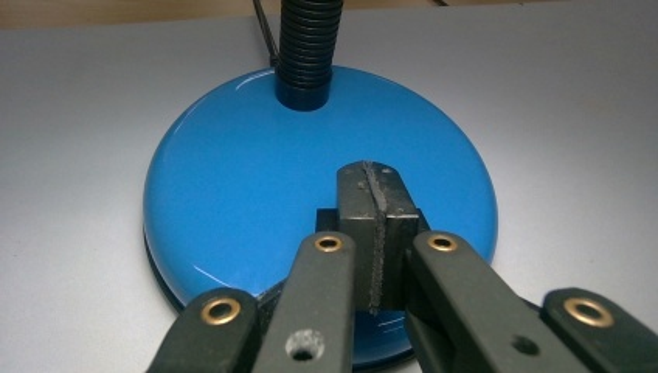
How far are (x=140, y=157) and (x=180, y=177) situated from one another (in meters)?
0.05

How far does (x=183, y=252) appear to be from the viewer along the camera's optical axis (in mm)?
105

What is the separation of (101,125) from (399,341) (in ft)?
0.54

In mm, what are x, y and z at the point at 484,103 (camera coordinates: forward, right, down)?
(207, 96, -51)

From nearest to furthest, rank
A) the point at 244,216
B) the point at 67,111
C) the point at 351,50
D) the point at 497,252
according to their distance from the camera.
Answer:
the point at 244,216 → the point at 497,252 → the point at 67,111 → the point at 351,50

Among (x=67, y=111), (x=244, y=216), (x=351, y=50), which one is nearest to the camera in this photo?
(x=244, y=216)

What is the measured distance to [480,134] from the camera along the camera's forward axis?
0.620 ft

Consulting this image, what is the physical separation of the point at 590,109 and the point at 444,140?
143mm

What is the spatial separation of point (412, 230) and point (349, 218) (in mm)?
15

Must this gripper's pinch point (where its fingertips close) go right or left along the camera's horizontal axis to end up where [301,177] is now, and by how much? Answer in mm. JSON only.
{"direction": "left", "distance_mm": 20}

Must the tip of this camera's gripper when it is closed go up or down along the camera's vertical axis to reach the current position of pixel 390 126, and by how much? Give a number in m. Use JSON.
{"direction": "up", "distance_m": 0.027}

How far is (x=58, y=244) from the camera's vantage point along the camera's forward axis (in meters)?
0.12

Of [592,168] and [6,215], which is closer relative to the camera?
[6,215]

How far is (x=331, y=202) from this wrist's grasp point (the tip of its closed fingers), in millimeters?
11

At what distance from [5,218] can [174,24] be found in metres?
0.15

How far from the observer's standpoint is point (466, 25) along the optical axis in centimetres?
26.4

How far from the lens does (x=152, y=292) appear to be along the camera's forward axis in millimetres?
117

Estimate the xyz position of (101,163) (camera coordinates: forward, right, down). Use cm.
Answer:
(14.8, -10.1, -1.0)

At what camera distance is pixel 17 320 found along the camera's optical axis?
0.11m

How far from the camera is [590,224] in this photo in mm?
158

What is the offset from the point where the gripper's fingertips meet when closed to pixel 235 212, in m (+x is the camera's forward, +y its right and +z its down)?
(0.001, -0.041, 0.007)

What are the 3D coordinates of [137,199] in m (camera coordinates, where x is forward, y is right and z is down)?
(0.139, -0.080, 0.005)

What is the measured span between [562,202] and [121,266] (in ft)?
0.64

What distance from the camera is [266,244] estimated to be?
4.19 inches

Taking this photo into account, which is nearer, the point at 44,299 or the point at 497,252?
the point at 44,299

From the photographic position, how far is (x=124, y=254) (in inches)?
4.89

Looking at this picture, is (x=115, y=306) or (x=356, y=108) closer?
(x=115, y=306)
